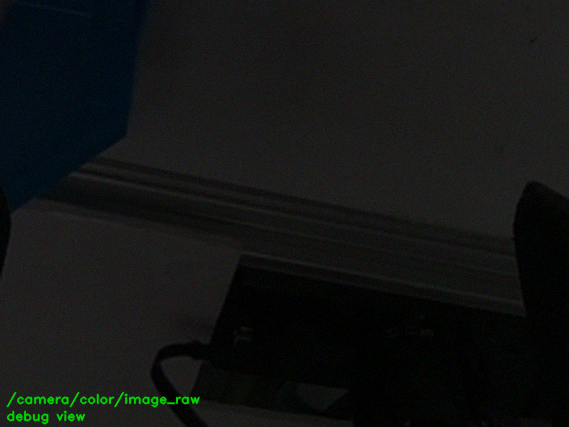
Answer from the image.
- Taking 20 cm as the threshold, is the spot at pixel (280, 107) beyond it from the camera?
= Yes
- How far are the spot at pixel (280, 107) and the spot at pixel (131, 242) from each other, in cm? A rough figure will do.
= 10
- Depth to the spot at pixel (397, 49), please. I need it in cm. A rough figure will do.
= 34
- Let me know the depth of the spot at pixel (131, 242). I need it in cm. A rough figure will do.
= 41
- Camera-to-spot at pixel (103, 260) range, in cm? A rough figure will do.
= 41
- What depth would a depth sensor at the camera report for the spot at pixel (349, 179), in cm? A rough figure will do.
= 38
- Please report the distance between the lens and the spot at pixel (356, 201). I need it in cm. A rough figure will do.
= 39
